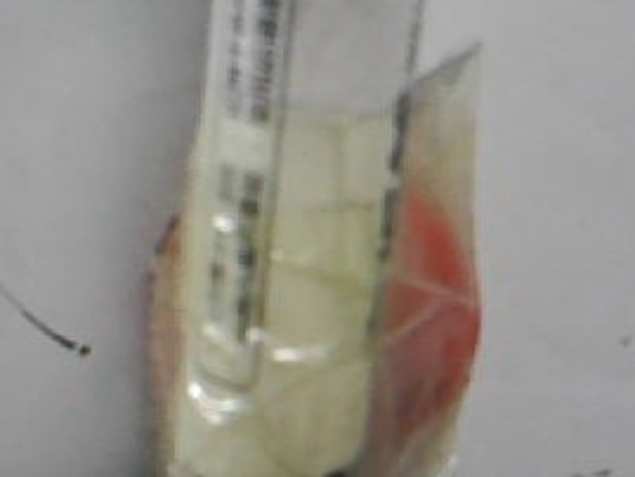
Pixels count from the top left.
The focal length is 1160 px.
Query: Who's closer to the camera, the point at <69, 296> or the point at <315, 317>?
Result: The point at <315, 317>.
Query: At what distance from the camera does the point at <463, 251> appear?
Result: Roughly 3.9 in.
Query: Need depth of the point at <95, 291> from the camera.
Result: Roughly 4.2 in.
Query: Work out how far the point at <508, 428> is from the point at <629, 138>.
Result: Roughly 1.2 in.
